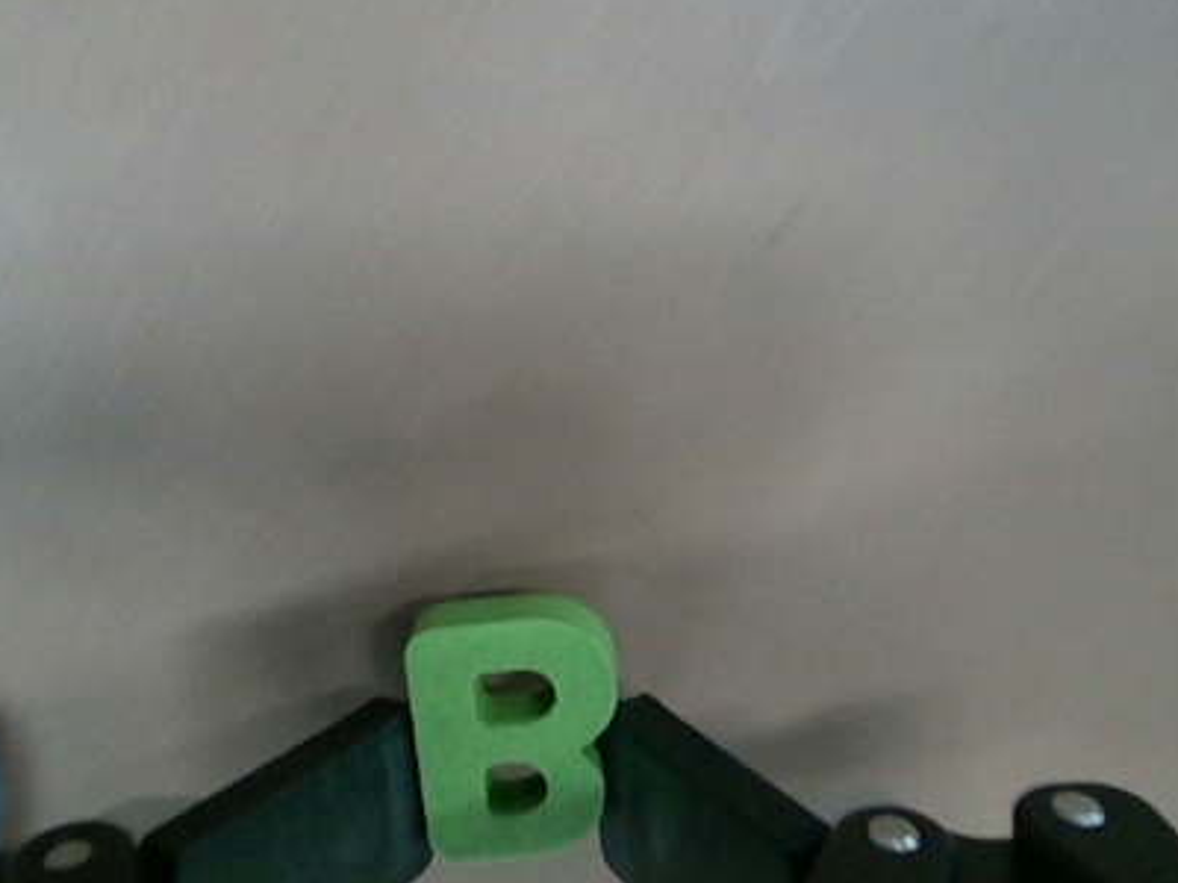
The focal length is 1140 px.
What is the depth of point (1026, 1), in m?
0.140
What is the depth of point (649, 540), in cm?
15.0
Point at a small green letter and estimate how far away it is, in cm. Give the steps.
Position in the image: (510, 672)
Opposite edges: (502, 595), (532, 853)
Span in pixels = sqrt((532 - 502)^2 + (853 - 595)^2) = 260 px
Actual span: about 3.1 cm
Depth = focal length * actual span / span in pixels = 1140 * 3.1 / 260 = 13.6 cm
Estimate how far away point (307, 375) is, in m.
0.146
